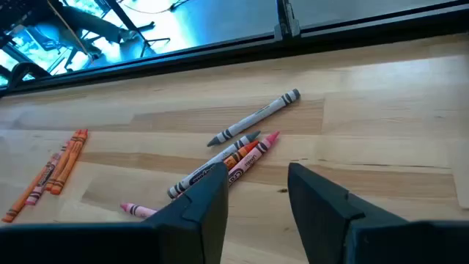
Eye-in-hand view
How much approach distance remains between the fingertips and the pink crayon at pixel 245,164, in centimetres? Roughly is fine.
approximately 7 centimetres
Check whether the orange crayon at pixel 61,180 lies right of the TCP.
no
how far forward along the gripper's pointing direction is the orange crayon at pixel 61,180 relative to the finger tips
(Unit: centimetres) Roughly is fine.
approximately 14 centimetres
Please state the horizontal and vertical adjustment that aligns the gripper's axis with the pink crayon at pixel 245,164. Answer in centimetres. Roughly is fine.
left: 1 centimetre / down: 3 centimetres
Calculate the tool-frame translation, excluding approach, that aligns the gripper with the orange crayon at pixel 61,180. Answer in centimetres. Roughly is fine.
left: 21 centimetres / down: 9 centimetres
